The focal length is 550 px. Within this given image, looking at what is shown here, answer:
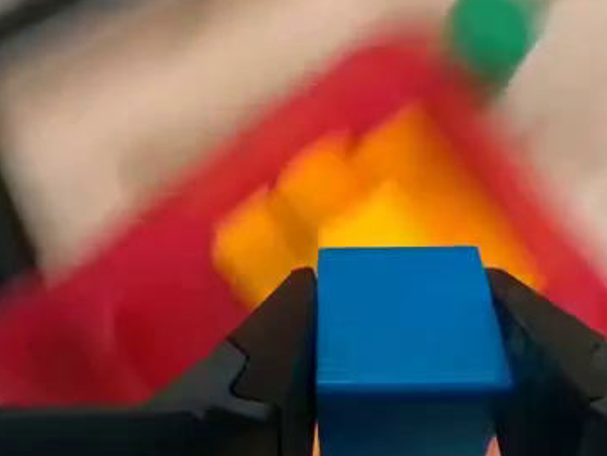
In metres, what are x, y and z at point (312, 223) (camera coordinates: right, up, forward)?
(0.004, 0.002, 0.202)

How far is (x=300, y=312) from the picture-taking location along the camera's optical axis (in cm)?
8.6

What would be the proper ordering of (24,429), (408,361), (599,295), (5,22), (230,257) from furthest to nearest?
1. (5,22)
2. (230,257)
3. (599,295)
4. (408,361)
5. (24,429)

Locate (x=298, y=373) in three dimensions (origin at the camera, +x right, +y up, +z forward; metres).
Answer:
(-0.001, -0.019, 0.074)

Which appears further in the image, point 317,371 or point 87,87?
point 87,87

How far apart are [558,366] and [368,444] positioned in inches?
1.56

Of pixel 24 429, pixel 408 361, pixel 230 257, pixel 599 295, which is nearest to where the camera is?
pixel 24 429

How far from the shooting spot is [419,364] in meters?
0.083

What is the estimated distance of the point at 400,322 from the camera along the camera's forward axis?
3.47 inches

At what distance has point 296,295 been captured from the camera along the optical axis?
0.092 m

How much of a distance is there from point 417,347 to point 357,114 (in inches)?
4.90

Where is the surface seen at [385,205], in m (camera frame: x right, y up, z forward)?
(0.028, 0.008, 0.186)

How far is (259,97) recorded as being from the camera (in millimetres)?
253

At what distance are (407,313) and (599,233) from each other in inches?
6.74

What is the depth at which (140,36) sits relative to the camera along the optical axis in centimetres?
26.5

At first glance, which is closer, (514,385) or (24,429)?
(24,429)

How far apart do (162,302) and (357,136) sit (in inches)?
4.67

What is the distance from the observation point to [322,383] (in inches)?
3.24

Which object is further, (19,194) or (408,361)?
(19,194)

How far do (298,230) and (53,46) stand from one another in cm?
16.2

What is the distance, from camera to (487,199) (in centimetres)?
18.1

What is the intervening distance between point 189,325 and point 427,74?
0.148 meters

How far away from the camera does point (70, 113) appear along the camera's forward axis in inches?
10.64
